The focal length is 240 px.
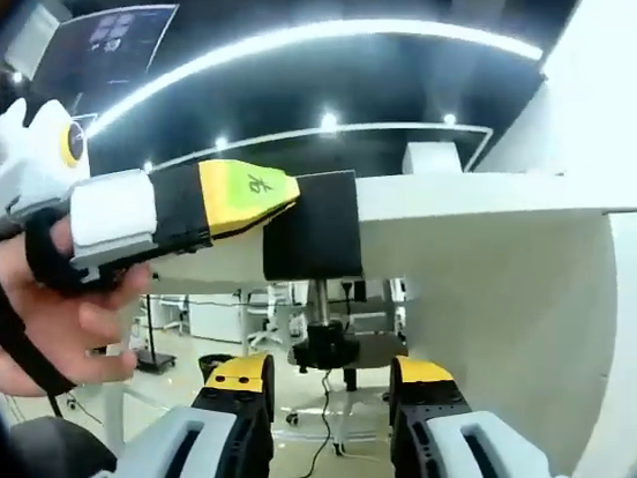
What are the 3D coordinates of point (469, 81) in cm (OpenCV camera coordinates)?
(190.8, -206.2, 220.3)

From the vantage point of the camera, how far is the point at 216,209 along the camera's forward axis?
0.086m

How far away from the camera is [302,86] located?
2.490 meters

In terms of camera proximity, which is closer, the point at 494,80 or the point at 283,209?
the point at 283,209

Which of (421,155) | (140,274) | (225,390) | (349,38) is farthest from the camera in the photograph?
(421,155)

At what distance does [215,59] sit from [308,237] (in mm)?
2378

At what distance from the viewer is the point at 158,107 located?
2.326 m

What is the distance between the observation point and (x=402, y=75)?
7.634 feet

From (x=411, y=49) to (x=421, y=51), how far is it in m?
0.131

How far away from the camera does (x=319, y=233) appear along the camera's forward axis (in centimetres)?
12.3

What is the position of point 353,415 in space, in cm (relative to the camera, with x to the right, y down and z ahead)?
(14.5, 79.6, 88.0)

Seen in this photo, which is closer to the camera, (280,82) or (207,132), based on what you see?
(280,82)

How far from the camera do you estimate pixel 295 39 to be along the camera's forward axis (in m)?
1.529

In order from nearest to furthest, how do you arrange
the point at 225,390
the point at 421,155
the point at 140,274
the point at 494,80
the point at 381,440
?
1. the point at 225,390
2. the point at 140,274
3. the point at 381,440
4. the point at 494,80
5. the point at 421,155

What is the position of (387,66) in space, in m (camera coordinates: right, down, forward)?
(0.756, -2.001, 2.211)

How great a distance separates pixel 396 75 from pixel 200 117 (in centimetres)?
256.5

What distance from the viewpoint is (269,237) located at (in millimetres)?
127

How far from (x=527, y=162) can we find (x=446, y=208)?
3571 millimetres

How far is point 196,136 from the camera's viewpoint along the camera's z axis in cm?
303.6

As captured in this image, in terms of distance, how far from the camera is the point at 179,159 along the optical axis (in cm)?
338.9

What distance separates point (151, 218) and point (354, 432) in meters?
1.059

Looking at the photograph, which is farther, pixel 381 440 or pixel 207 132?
pixel 207 132

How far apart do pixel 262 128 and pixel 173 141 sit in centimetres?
142.8
